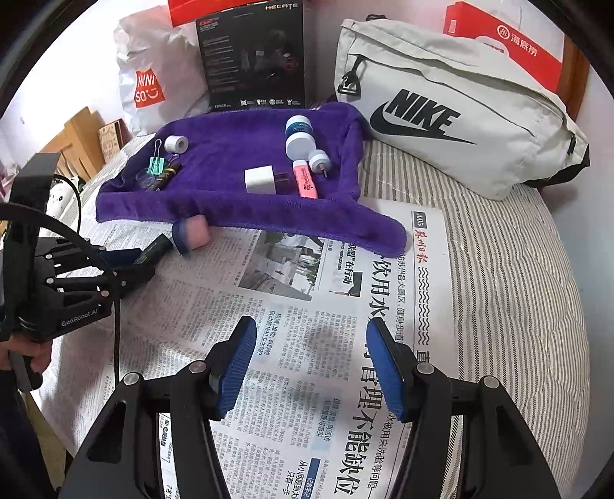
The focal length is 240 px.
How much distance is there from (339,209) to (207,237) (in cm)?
12.1

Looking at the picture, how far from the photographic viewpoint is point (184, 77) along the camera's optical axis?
0.307 m

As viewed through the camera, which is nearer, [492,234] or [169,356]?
[169,356]

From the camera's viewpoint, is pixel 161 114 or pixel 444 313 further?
pixel 161 114

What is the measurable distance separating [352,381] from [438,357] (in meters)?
0.067

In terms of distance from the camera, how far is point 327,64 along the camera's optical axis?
35.5cm

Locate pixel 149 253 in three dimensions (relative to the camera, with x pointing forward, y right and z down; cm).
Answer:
(19.0, -15.8, -0.7)

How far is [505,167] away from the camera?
19.8 centimetres

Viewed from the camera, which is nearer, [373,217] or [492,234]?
[373,217]

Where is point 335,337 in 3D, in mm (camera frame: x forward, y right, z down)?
(159, 16, 53)

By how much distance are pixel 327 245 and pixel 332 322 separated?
0.228ft

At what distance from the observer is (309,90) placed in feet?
1.221

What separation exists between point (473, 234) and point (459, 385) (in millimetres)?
205

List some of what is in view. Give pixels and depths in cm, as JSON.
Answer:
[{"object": "Nike bag", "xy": [453, 103], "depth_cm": 19.5}, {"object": "striped bed cover", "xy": [514, 276], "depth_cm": 18.3}]

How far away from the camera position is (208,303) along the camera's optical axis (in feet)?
0.579

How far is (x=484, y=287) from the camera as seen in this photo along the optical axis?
17.7cm

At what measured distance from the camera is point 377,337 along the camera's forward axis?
10.0cm

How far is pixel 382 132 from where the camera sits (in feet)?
0.930
